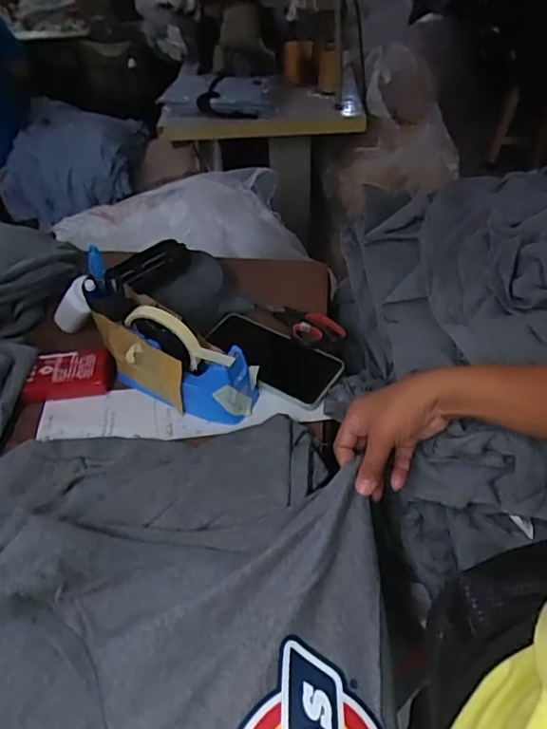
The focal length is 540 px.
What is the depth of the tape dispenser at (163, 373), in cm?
56.8
